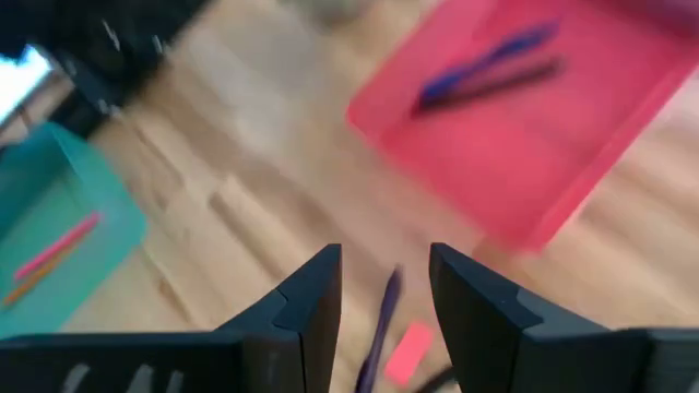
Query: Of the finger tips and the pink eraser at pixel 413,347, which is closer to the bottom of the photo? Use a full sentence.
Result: The pink eraser at pixel 413,347 is closer to the bottom edge than the finger tips.
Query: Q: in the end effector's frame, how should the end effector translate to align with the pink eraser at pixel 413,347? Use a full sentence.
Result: The gripper is lined up with the pink eraser at pixel 413,347 once it moves 3.7cm to the right and 16.4cm down.
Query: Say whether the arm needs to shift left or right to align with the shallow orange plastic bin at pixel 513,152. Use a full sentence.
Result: To grasp the shallow orange plastic bin, the jaws have to slide right.
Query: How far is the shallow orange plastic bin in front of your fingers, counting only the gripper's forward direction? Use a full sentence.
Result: The shallow orange plastic bin lies ahead of the gripper tips, along the gripper axis, by 21.2cm.
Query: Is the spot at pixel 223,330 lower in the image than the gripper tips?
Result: Yes.
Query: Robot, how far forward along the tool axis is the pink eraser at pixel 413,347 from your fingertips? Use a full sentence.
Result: The approach depth from the fingertips to the pink eraser at pixel 413,347 is about 13.5cm.
